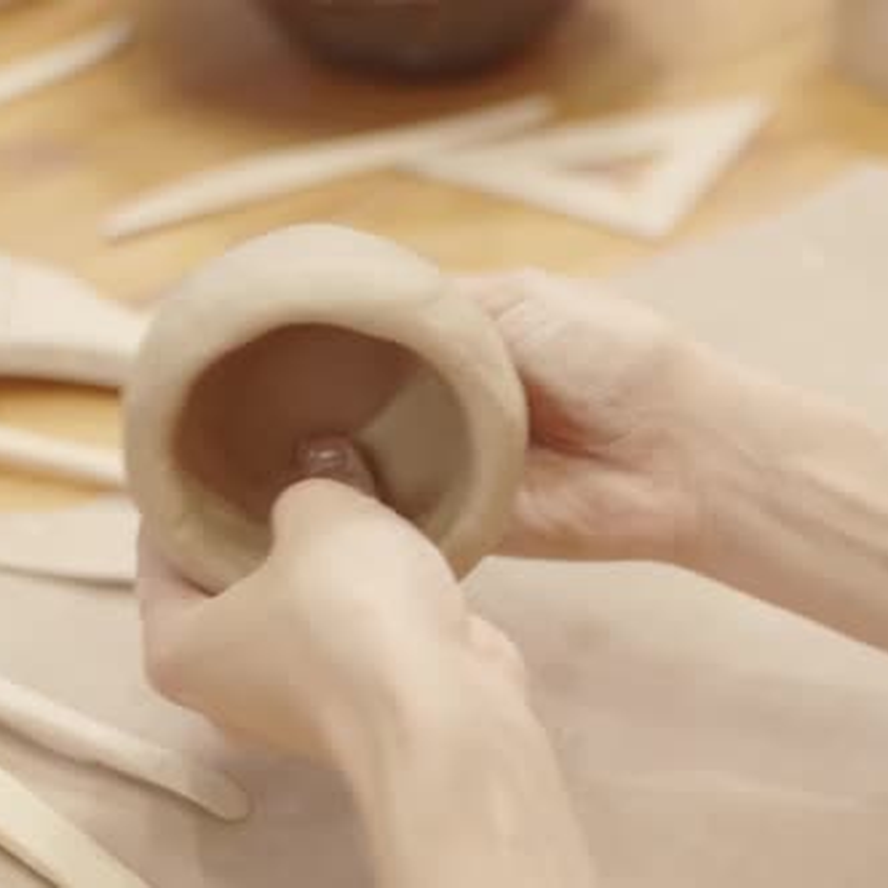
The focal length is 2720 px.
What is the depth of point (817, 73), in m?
1.14
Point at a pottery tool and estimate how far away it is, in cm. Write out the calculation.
Location: (319, 167)
Edge pixels: (105, 226), (549, 102)
Apparent size = sqrt((549 - 105)**2 + (226 - 102)**2) = 461 px
Actual size ~ 18.1 cm
Distance = focal length * actual size / apparent size = 2720 * 18.1 / 461 = 106.8 cm
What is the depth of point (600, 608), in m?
0.89
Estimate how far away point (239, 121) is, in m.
1.10
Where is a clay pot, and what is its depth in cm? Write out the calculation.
Location: (314, 386)
Edge pixels: (127, 413), (517, 381)
Apparent size = sqrt((517 - 127)**2 + (413 - 381)**2) = 391 px
Actual size ~ 11.4 cm
Distance = focal length * actual size / apparent size = 2720 * 11.4 / 391 = 79.3 cm
